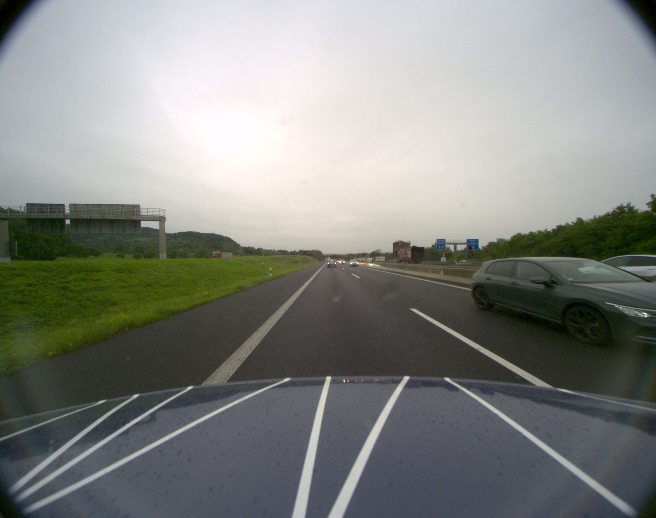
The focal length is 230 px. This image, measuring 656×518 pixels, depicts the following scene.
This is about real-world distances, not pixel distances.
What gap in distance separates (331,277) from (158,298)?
40.8 ft

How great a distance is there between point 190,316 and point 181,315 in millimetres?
448

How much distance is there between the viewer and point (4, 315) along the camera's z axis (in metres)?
6.64

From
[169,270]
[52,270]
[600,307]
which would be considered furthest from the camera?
[169,270]

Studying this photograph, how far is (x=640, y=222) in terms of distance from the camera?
38515mm

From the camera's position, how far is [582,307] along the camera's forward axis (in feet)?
13.7

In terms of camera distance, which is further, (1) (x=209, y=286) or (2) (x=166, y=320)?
(1) (x=209, y=286)

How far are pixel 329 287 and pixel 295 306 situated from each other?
5.65 metres

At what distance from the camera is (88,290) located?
960cm

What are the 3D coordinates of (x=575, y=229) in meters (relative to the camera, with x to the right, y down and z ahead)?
(55.72, -7.18, 52.21)

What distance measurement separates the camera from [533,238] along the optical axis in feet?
240

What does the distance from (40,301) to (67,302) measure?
656 mm

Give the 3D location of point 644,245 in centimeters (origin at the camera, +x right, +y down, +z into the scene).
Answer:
(5232, -273, 3823)

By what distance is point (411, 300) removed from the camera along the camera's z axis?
352 inches

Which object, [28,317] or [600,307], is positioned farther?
[28,317]

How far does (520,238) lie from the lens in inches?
3120

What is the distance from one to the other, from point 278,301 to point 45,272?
1123 centimetres

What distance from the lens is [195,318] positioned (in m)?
7.01

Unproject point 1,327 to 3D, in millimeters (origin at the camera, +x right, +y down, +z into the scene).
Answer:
(-8651, 1748, 6072)

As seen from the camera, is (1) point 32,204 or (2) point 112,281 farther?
(1) point 32,204

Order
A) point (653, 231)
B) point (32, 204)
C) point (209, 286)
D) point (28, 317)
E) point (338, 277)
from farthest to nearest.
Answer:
1. point (653, 231)
2. point (32, 204)
3. point (338, 277)
4. point (209, 286)
5. point (28, 317)

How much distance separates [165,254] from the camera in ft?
106

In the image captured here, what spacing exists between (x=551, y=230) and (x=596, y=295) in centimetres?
8043
